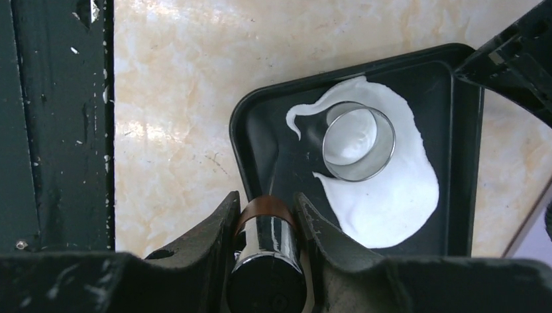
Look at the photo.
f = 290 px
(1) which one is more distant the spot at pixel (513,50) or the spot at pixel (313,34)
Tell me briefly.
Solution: Looks like the spot at pixel (313,34).
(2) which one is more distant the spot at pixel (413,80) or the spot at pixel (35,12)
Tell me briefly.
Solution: Looks like the spot at pixel (413,80).
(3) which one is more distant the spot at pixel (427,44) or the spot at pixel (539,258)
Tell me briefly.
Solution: Looks like the spot at pixel (539,258).
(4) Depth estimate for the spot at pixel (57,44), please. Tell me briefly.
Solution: Close to 0.226 meters.
